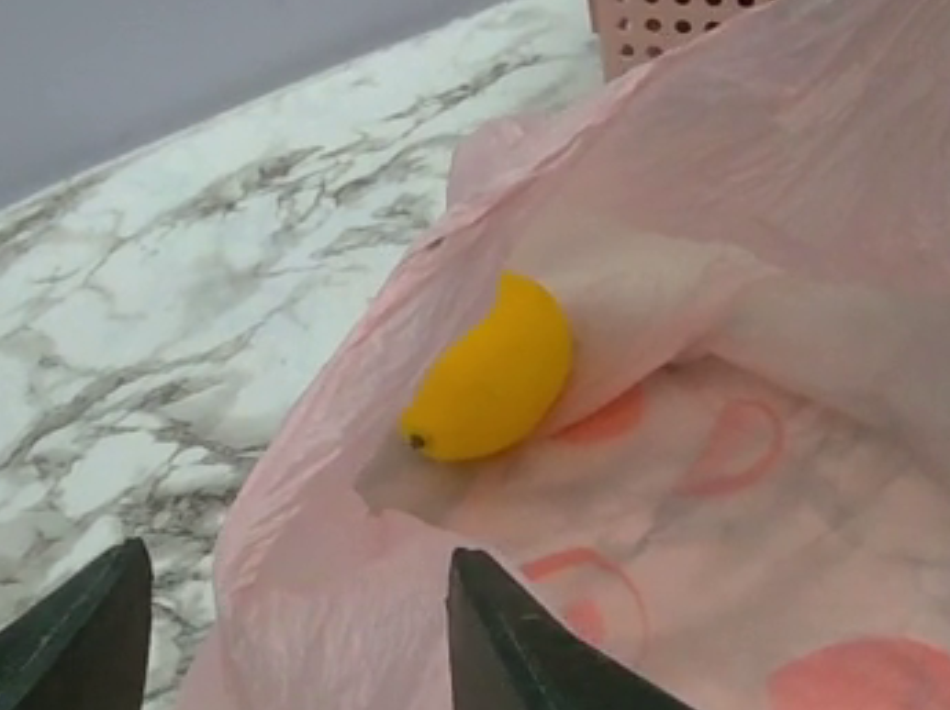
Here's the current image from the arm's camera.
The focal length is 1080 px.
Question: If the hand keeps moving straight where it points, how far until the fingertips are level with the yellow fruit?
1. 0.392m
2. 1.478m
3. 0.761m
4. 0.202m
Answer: 4

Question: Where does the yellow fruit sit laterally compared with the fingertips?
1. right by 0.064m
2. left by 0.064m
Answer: 1

